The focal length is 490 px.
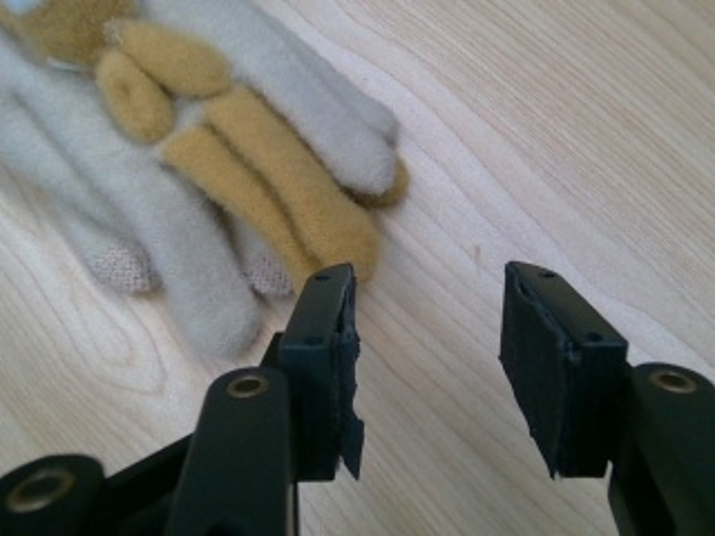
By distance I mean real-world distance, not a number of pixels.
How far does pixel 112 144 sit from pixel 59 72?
0.088 ft

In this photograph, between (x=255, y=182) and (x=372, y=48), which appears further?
(x=372, y=48)

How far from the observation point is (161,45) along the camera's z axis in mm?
137

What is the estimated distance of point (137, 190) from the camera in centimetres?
13.7

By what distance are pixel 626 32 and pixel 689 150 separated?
0.175 ft

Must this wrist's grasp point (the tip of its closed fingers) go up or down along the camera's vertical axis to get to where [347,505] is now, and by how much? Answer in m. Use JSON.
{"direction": "down", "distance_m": 0.063}

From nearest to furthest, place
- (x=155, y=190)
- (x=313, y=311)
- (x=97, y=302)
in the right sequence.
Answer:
(x=313, y=311)
(x=155, y=190)
(x=97, y=302)

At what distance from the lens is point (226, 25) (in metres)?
0.149

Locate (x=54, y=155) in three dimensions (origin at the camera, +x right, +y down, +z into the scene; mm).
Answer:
(-85, -32, 142)

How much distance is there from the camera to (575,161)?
16.9 cm

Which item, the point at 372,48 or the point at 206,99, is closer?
the point at 206,99

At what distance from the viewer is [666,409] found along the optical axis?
0.059 metres

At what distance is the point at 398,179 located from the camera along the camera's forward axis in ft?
0.545

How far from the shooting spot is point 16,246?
0.540 ft

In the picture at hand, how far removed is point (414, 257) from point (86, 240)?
102 mm

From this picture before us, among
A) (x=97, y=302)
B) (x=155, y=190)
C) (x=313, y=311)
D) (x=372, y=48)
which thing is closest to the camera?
(x=313, y=311)

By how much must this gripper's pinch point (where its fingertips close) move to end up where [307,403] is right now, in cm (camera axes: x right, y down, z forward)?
(-2.3, 1.4, -3.8)

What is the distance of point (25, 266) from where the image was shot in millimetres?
163

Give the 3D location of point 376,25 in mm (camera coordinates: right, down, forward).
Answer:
(7, -92, 184)

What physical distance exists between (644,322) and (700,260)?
0.032 m

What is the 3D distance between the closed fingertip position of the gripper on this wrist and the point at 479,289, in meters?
0.052

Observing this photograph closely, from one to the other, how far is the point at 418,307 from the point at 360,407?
0.119 ft

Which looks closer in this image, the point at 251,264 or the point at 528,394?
the point at 528,394

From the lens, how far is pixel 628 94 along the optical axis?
175 mm

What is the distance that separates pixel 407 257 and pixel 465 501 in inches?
3.00

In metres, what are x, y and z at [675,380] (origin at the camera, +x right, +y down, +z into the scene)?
(0.045, 0.016, 0.065)

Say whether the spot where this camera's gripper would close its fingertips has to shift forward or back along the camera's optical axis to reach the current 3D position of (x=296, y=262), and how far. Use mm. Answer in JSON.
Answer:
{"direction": "forward", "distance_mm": 32}
